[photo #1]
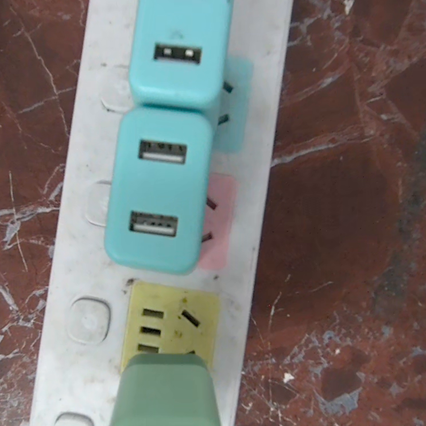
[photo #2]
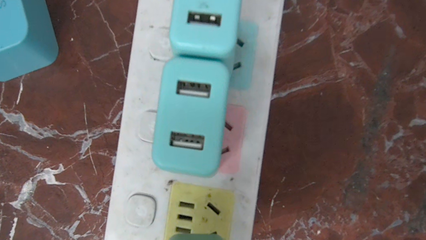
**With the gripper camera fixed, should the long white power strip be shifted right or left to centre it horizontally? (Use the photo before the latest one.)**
right

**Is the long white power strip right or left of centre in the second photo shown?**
left

